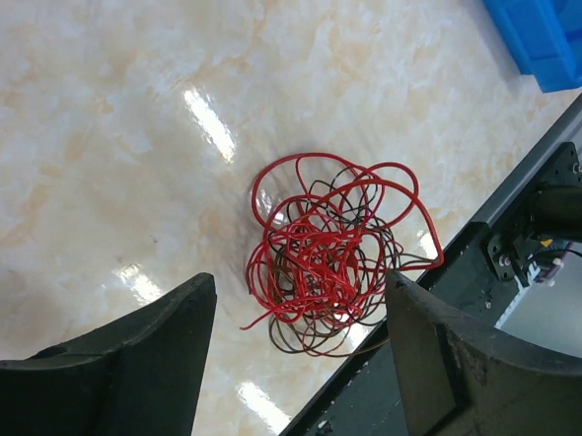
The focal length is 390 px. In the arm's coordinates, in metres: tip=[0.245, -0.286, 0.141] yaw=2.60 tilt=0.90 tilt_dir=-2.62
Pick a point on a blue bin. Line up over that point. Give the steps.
Blue bin: at (554, 34)
Spot straight below the gripper: (200, 241)
Error right in the picture ≈ 0.312 m
Error up in the picture ≈ 0.172 m
Picture right, in the arm's axes = (cos(yaw), sin(yaw)) = (cos(2.60), sin(2.60)) = (-0.857, 0.516)
Picture up, in the arm's axes = (-sin(yaw), cos(yaw)) = (-0.516, -0.857)
Move = error right × picture right + error up × picture up = 0.312 × (-0.857, 0.516) + 0.172 × (-0.516, -0.857) = (-0.356, 0.014) m
Target = tip + move = (0.245, -0.286) + (-0.356, 0.014) = (-0.111, -0.272) m
Distance to move = √((-0.356)² + 0.014²) = 0.356 m
Lined up to begin with (within 0.02 m)? 0.356 ≥ 0.02, so no
